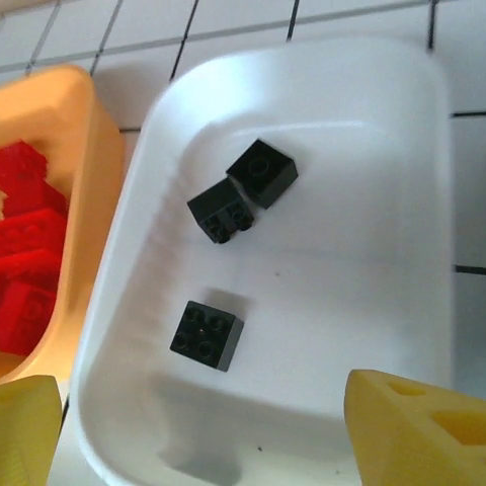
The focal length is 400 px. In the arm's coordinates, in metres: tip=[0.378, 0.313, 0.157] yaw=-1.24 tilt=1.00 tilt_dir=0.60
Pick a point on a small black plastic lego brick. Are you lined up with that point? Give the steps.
Small black plastic lego brick: at (208, 333)
Where the gripper would land if lowered vertically: (301, 427)
Offset right in the picture ≈ -0.042 m
Offset up in the picture ≈ 0.049 m
Picture right, in the arm's axes = (cos(yaw), sin(yaw)) = (cos(-1.24), sin(-1.24)) = (0.325, -0.946)
Picture up, in the arm's axes = (-sin(yaw), cos(yaw)) = (0.946, 0.325)
Move = offset right * picture right + offset up * picture up = -0.042 * (0.325, -0.946) + 0.049 * (0.946, 0.325) = (0.033, 0.056) m
Goal = tip + move = (0.378, 0.313) + (0.033, 0.056) = (0.411, 0.369) m
Distance to move = sqrt(0.033^2 + 0.056^2) = 0.065 m
Lined up (within 0.02 m)? 0.065 >= 0.02, so no
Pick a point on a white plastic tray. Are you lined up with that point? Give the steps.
White plastic tray: at (336, 280)
Where the gripper would land if lowered vertically: (301, 427)
Offset right in the picture ≈ 0.031 m
Offset up in the picture ≈ 0.075 m
Picture right, in the arm's axes = (cos(yaw), sin(yaw)) = (cos(-1.24), sin(-1.24)) = (0.325, -0.946)
Picture up, in the arm's axes = (-sin(yaw), cos(yaw)) = (0.946, 0.325)
Move = offset right * picture right + offset up * picture up = 0.031 * (0.325, -0.946) + 0.075 * (0.946, 0.325) = (0.081, -0.005) m
Goal = tip + move = (0.378, 0.313) + (0.081, -0.005) = (0.459, 0.308) m
Distance to move = sqrt(0.081^2 + (-0.005)^2) = 0.081 m
Lined up (within 0.02 m)? 0.081 >= 0.02, so no
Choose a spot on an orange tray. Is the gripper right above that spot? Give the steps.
Orange tray: at (51, 108)
Where the gripper would land if lowered vertically: (301, 427)
Offset right in the picture ≈ -0.172 m
Offset up in the picture ≈ 0.257 m
Picture right, in the arm's axes = (cos(yaw), sin(yaw)) = (cos(-1.24), sin(-1.24)) = (0.325, -0.946)
Picture up, in the arm's axes = (-sin(yaw), cos(yaw)) = (0.946, 0.325)
Move = offset right * picture right + offset up * picture up = -0.172 * (0.325, -0.946) + 0.257 * (0.946, 0.325) = (0.187, 0.246) m
Goal = tip + move = (0.378, 0.313) + (0.187, 0.246) = (0.565, 0.559) m
Distance to move = sqrt(0.187^2 + 0.246^2) = 0.309 m
Lined up (within 0.02 m)? 0.309 >= 0.02, so no
